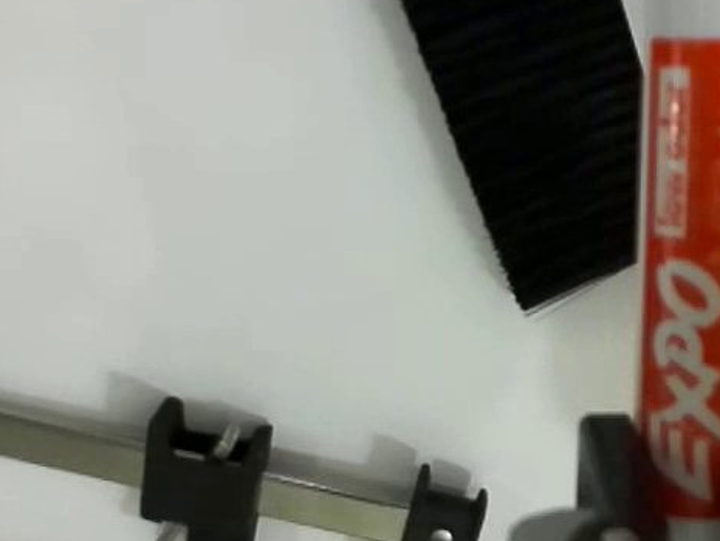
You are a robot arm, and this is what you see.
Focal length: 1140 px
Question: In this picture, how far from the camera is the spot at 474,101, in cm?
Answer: 35.5 centimeters or so.

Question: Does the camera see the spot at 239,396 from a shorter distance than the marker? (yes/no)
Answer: no

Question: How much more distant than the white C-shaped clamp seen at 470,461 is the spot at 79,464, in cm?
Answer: I'd need a view that shows the white C-shaped clamp, and this one doesn't.

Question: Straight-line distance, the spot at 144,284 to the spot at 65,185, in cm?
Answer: Approximately 4.2 centimeters.

